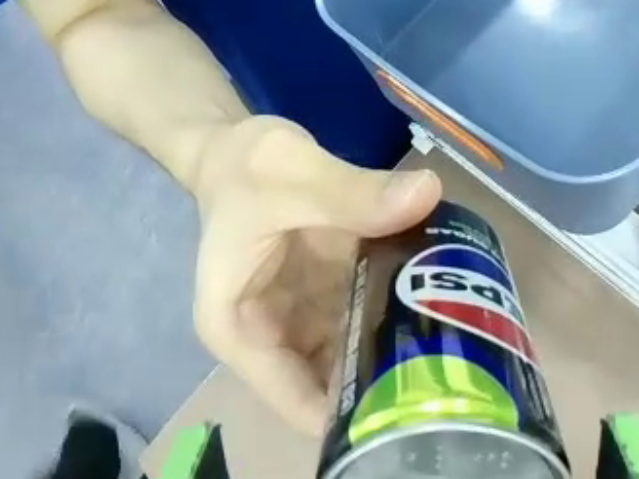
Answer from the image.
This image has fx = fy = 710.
**Tell me the distance from the camera to the black Pepsi can at [439, 384].
(A) 0.120 m
(B) 0.203 m**
(A) 0.120 m

**Does the spot at [396, 14] or the spot at [256, 47] sit farther from the camera?
(A) the spot at [396, 14]
(B) the spot at [256, 47]**
(B) the spot at [256, 47]

**How far is the spot at [115, 277] from me, looking through this camera?
(A) 5.929 m
(B) 3.309 m
(C) 1.030 m
(D) 1.846 m**
(D) 1.846 m

**Okay, how far behind the spot at [380, 466] does the spot at [258, 435] sit?
(A) 0.343 m
(B) 0.556 m
(C) 0.904 m**
(B) 0.556 m

**How far away from the viewer does the spot at [456, 73] sit?
(A) 0.411 m
(B) 0.253 m**
(A) 0.411 m

